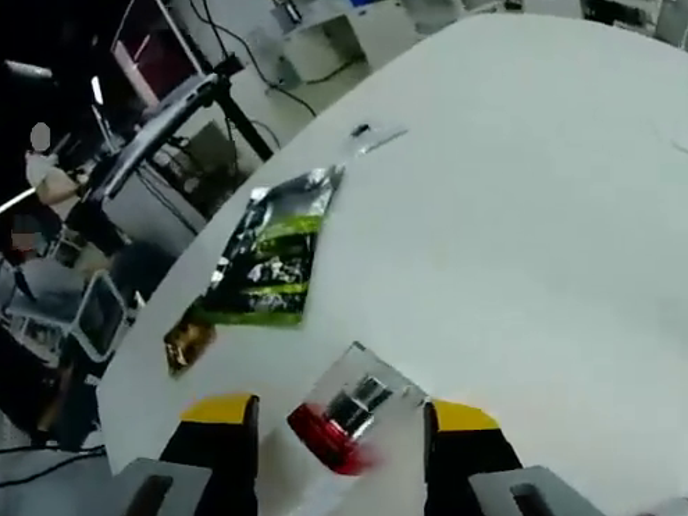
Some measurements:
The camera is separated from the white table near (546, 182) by 164 millimeters.
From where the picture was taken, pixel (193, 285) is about 266 millimeters away.
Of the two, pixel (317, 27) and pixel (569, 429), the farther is pixel (317, 27).
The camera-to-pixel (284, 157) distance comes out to 342 millimeters.
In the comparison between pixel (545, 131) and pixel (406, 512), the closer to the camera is pixel (406, 512).
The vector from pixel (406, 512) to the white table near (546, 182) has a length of 213 millimeters.
